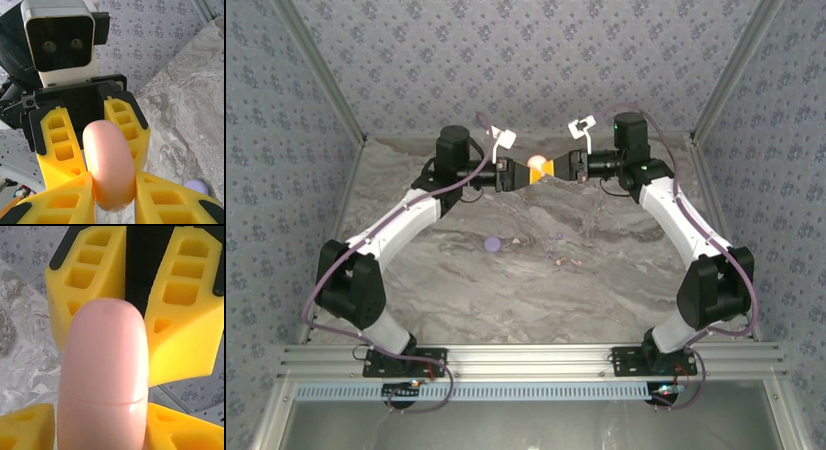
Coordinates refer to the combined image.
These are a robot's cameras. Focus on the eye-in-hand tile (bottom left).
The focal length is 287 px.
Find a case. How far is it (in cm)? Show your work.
Position in the image: (105, 384)
Edges: (59, 387), (148, 394)
Apparent size = √((148 - 59)² + (394 - 387)²) = 89 px
Actual size ≈ 2.1 cm
Distance from the camera = focal length · actual size / apparent size = 287 · 2.1 / 89 = 6.8 cm
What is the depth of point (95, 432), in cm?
6.4
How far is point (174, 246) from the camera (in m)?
0.109
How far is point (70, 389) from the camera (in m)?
0.066
